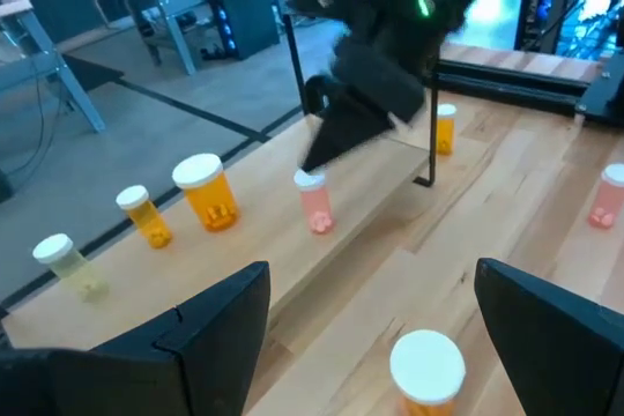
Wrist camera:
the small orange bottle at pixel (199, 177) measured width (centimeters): 3.9
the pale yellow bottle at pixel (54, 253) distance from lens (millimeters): 295
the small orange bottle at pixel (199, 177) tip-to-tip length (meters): 0.076
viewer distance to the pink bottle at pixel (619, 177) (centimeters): 33.0
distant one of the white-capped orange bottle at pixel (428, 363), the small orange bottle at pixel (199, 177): small orange bottle
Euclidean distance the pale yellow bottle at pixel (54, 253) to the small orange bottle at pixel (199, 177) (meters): 0.126
